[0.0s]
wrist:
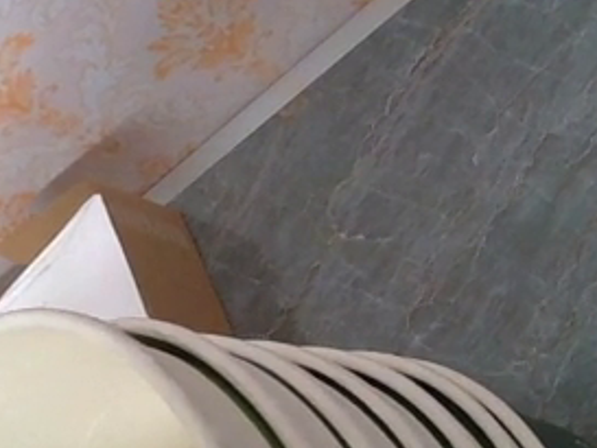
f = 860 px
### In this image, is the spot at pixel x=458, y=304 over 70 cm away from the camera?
No

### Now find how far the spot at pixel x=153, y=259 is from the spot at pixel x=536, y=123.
About 15 cm

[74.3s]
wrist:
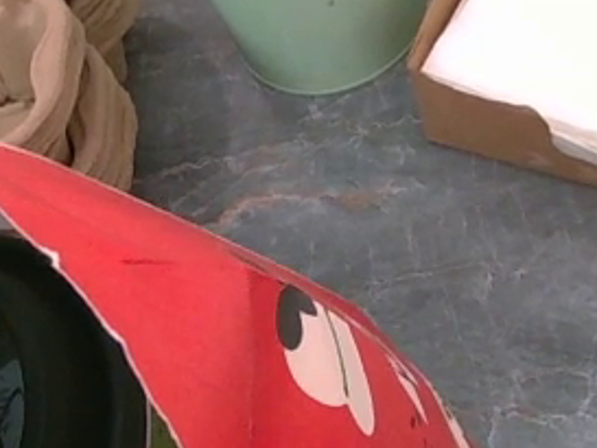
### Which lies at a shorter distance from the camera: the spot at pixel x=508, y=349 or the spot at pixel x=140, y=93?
The spot at pixel x=508, y=349

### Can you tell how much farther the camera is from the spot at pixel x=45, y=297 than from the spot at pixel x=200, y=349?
About 9 cm

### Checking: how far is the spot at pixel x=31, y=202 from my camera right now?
About 8 cm

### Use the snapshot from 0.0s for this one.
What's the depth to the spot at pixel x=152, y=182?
About 41 cm

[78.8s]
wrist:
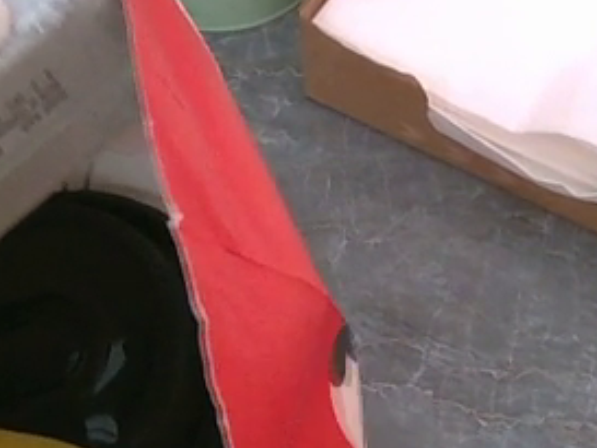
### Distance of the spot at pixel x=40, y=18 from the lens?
About 8 cm

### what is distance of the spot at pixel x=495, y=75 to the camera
About 34 cm

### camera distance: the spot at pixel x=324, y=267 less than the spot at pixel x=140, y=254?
No

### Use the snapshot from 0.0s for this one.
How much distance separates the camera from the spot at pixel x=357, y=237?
About 34 cm

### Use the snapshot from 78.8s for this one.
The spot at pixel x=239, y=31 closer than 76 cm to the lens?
Yes

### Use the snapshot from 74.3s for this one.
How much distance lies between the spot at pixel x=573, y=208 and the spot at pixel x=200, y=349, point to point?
About 31 cm

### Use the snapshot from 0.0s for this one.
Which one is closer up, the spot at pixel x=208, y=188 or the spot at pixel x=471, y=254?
The spot at pixel x=471, y=254

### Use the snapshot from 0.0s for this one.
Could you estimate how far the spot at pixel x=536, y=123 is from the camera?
About 31 cm

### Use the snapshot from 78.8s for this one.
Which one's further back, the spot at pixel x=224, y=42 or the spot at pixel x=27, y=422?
The spot at pixel x=224, y=42

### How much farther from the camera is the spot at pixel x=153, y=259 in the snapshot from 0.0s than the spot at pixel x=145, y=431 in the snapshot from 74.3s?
17 cm

